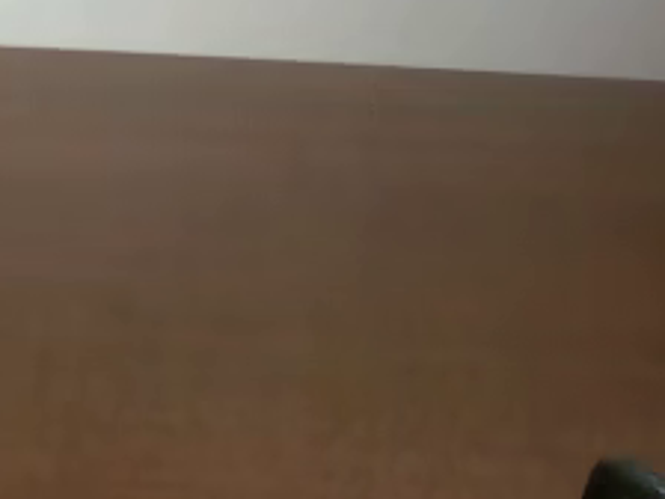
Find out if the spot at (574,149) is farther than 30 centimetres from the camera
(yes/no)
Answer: Yes.
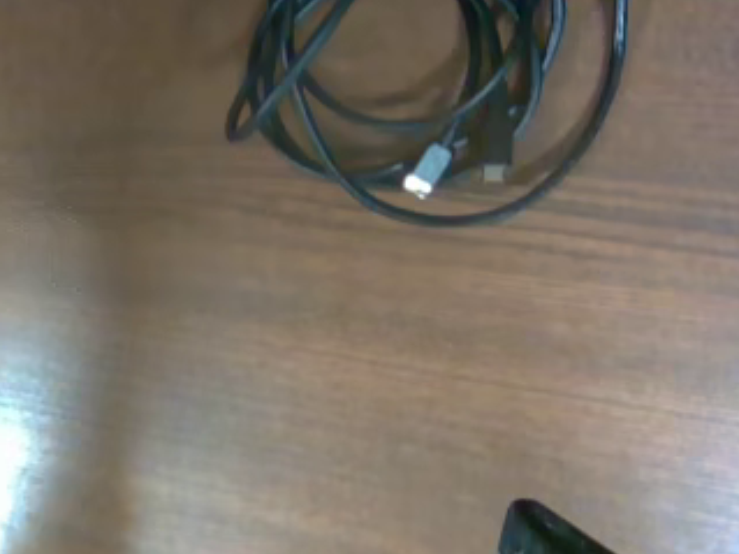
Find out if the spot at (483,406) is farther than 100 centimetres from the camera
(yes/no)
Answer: No.
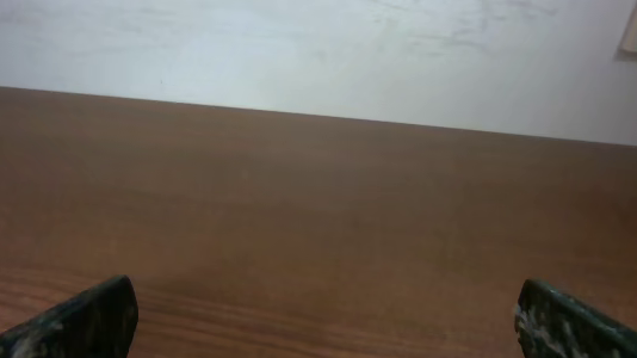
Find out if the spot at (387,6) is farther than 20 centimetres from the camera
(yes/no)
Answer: Yes.
